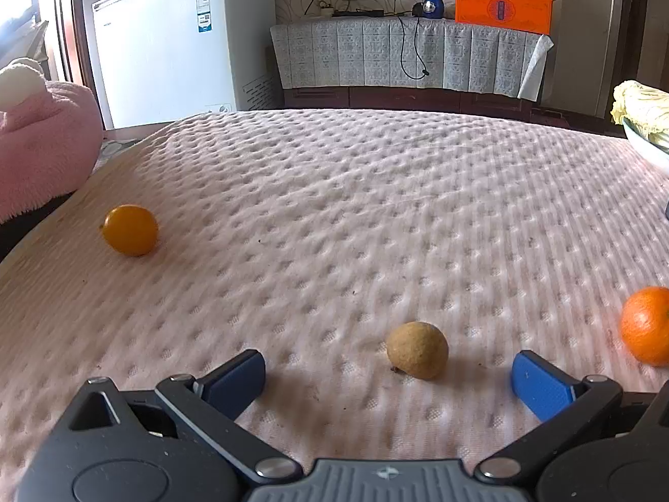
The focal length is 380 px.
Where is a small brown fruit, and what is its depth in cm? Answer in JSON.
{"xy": [417, 350], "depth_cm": 14.2}
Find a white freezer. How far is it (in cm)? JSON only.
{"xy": [187, 33], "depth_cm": 124.7}
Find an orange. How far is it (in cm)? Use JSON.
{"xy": [656, 326], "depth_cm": 14.1}
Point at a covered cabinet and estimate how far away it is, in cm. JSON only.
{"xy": [406, 54], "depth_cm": 144.1}
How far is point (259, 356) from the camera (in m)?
0.14
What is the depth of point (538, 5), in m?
1.19
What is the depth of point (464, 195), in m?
0.27
